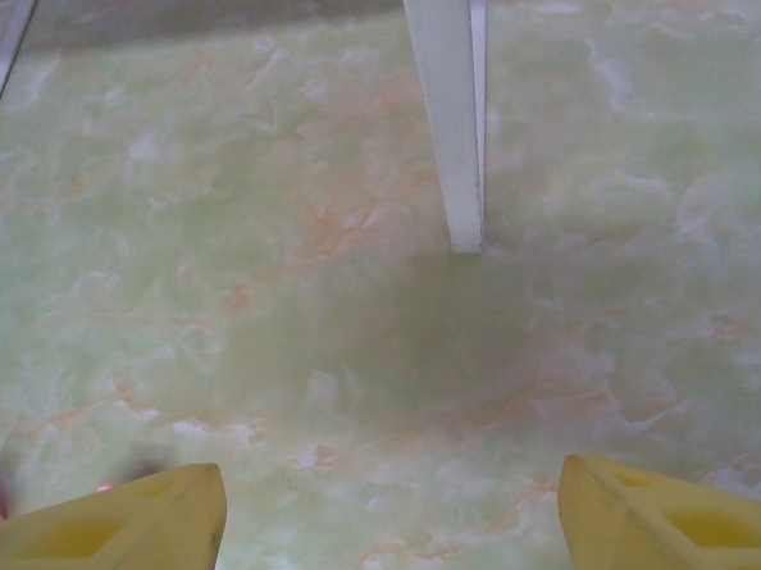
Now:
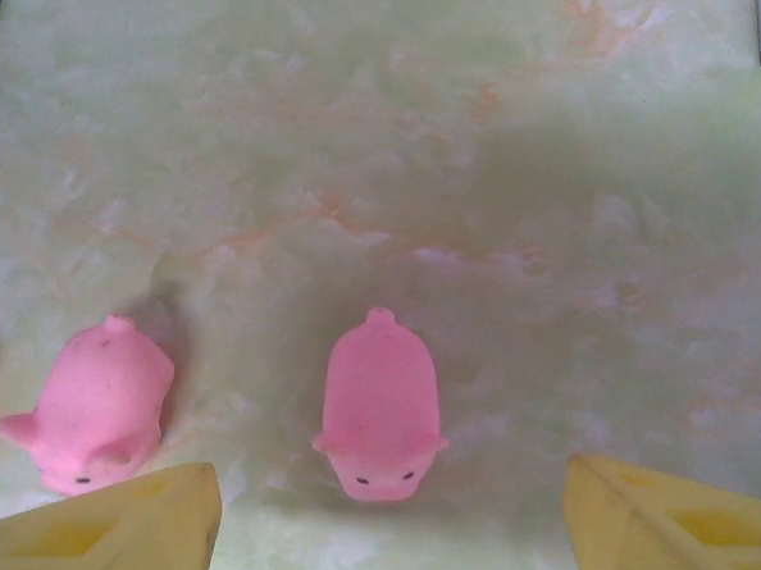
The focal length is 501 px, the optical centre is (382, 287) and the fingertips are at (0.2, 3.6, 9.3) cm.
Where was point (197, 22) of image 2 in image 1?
[57, 254]
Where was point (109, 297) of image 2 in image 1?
out of view
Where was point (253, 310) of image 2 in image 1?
[62, 473]
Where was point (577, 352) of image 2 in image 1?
[280, 507]
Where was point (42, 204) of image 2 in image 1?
out of view
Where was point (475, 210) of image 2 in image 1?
[220, 389]
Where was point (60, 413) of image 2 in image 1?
out of view
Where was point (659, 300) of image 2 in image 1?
[349, 461]
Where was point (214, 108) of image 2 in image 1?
[58, 318]
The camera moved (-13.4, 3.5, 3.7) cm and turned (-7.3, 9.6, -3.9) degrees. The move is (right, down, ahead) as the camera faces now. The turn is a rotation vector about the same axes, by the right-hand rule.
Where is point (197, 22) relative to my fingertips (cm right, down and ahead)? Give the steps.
In image 1: (57, 254)
Lens distortion: small
With the camera's turn undone = (57, 254) rotated by (7.3, -9.6, 3.9) degrees = (-81, 151)
Parallax in x = -81 - 197 = -278 px
Pixels from centre = -81 - 382 = -463 px
Depth = (focal length × move right - pixels from centre × move ahead) / parallax = (501 × (-13.4) - (-463) × 3.7) / (-278) = (-6713.4 - (-1713.1)) / (-278) = -5000.3 / (-278) = 18.0 cm
Right of the camera ≈ -6.7 cm
Down from the camera ≈ -9.7 cm
Offset = (right, down, depth) - fingertips = (-6.7, -9.7, 18.0) - (0.2, 3.6, 9.3) = (-6.9, -13.3, 8.7) cm
Would closing now pinch that exact spot? no
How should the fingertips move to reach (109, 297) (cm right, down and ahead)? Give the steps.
In image 1: out of view, so can't triangulate
Depth ≈ 15.5 cm
Right of the camera = (x - centre x) × depth / focal length = (109 - 382) × 15.5 / 501 = -8.4 cm
Down from the camera = (y - centre y) × depth / focal length = (297 - 287) × 15.5 / 501 = 0.3 cm
Offset = (right, down, depth) - fingertips = (-8.4, 0.3, 15.5) - (0.2, 3.6, 9.3) = (-8.6, -3.3, 6.2) cm
Would closing now pinch that exact spot? no
